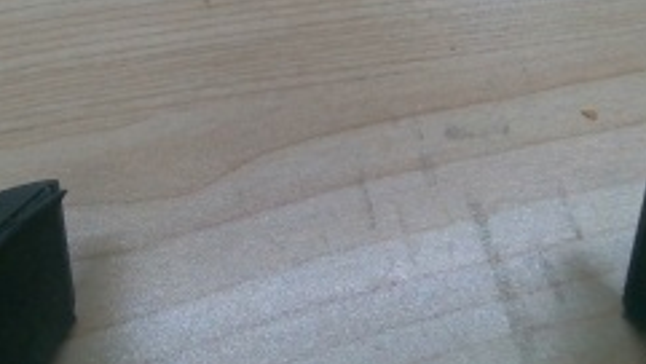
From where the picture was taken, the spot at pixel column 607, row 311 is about 3.9 in away.
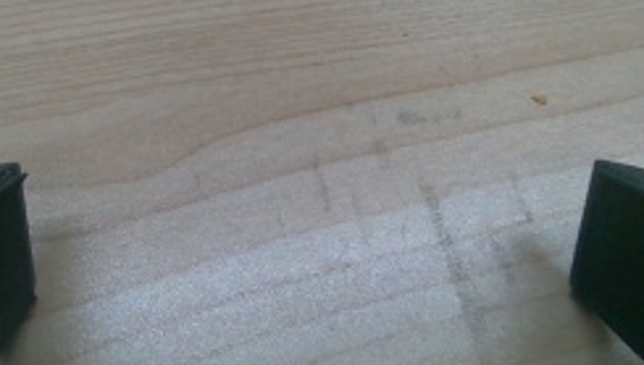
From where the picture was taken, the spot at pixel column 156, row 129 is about 4.2 in away.
